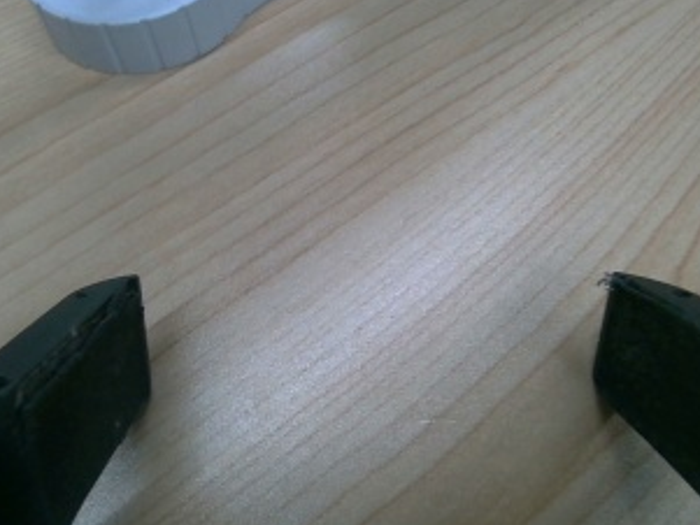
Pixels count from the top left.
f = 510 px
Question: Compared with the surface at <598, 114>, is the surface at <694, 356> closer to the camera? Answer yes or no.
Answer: yes

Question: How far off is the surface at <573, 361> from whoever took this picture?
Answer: 4.0 in

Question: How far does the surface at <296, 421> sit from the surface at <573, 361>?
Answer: 2.2 in

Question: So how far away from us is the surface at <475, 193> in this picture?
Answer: 4.7 in

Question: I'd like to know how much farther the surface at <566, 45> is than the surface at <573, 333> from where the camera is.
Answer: 1.4 in

